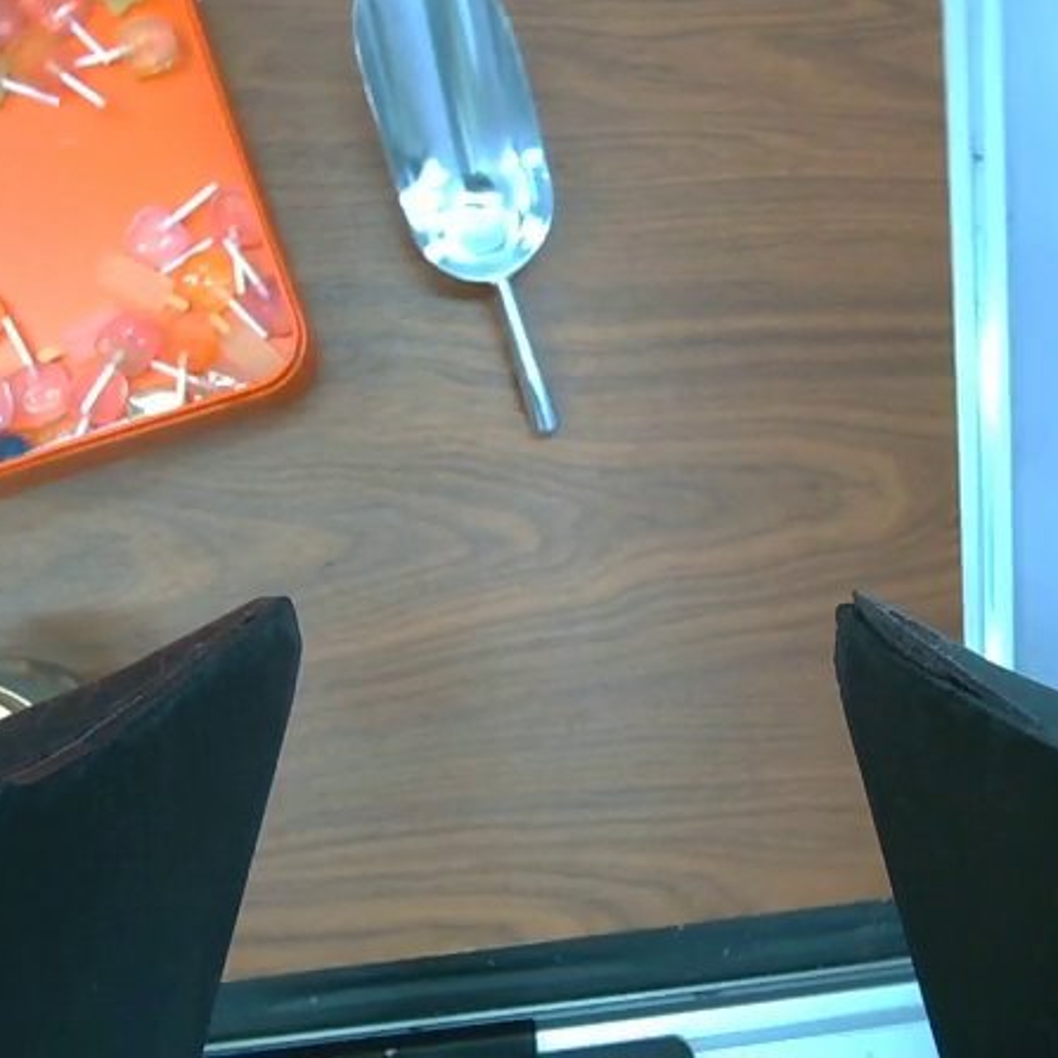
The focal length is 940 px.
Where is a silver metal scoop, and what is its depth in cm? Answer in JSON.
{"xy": [439, 53], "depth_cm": 32.8}
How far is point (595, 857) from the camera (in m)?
0.401
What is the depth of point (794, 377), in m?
0.412
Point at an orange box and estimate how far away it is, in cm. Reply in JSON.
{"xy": [27, 223], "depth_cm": 35.4}
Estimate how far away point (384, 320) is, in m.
0.381
